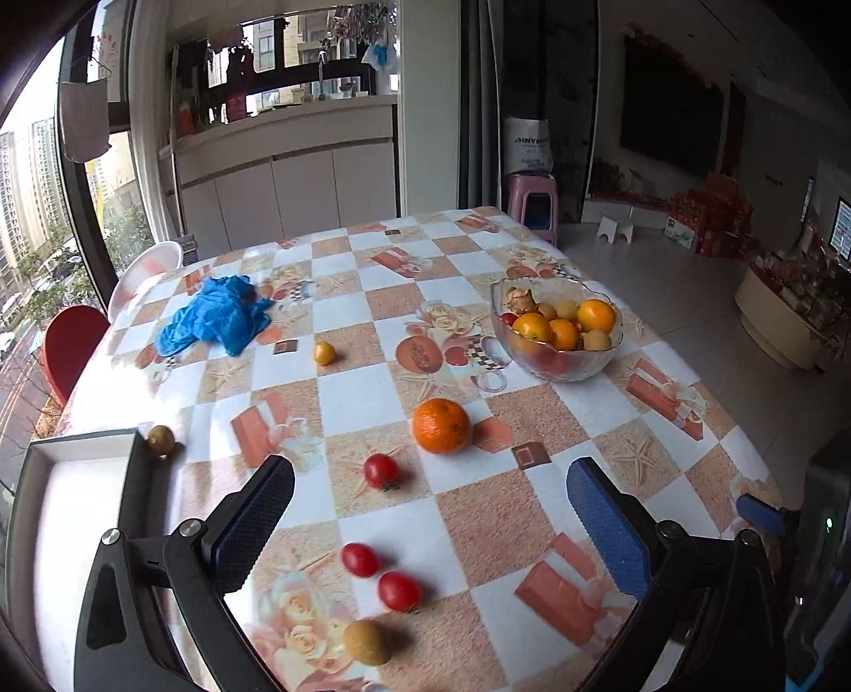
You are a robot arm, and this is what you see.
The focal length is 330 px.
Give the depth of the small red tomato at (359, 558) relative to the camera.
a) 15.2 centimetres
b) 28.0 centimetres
a
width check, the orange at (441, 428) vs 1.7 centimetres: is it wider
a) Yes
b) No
a
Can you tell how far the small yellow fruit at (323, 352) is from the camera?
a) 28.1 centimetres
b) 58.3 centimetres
a
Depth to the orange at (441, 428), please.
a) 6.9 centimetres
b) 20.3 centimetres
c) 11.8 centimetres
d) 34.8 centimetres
b
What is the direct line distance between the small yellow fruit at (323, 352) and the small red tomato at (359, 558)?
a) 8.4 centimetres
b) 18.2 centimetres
b
